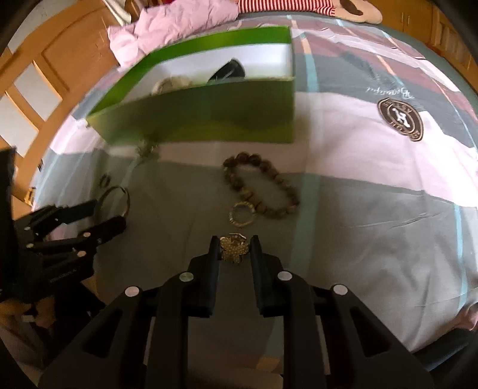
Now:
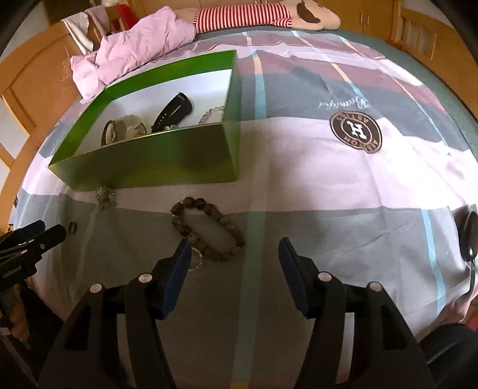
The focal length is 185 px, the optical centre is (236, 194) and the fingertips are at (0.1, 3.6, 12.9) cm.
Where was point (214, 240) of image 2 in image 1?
[267, 197]
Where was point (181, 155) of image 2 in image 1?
[238, 110]
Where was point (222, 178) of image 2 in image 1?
[277, 139]
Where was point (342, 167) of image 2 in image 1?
[389, 148]
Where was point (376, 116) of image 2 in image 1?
[419, 108]
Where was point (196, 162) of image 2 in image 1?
[252, 120]
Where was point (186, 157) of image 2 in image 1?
[243, 113]
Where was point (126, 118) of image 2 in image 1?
[174, 78]
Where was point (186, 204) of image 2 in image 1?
[240, 159]
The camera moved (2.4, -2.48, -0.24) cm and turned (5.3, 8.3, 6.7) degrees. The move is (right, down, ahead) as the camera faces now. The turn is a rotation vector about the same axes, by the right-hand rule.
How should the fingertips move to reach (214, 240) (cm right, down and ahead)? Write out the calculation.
Match in image 1: (267, 197)
Lens distortion: small
Without the rotation = (267, 197) rotated by (-5.3, -8.3, -6.7) degrees = (241, 212)
Shift in y = 212 − 240 = -28 px
Pixels from centre = 212 − 194 = 18 px
Depth = (focal length × move down − pixels from centre × move ahead) / shift = (185 × (-2.48) − 18 × (-0.24)) / (-28) = (-458.8 − (-4.32)) / (-28) = -454.48 / (-28) = 16.2 cm
Right of the camera = (x − centre x) × depth / focal length = (214 − 236) × 16.2 / 185 = -1.9 cm
Down from the camera = (y − centre y) × depth / focal length = (240 − 194) × 16.2 / 185 = 4.0 cm
Offset = (right, down, depth) − fingertips = (-1.9, 4.0, 16.2) − (0.1, 3.6, 12.9) = (-2.0, 0.4, 3.3) cm
Between the fingers? no
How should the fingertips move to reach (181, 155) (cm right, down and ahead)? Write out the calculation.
Match in image 1: (238, 110)
Lens distortion: too large to triangulate
Depth by eye ≈ 14.9 cm
Right of the camera ≈ -4.6 cm
Down from the camera ≈ -3.4 cm
Offset = (right, down, depth) − fingertips = (-4.6, -3.4, 14.9) − (0.1, 3.6, 12.9) = (-4.7, -7.0, 2.0) cm
Between the fingers? no
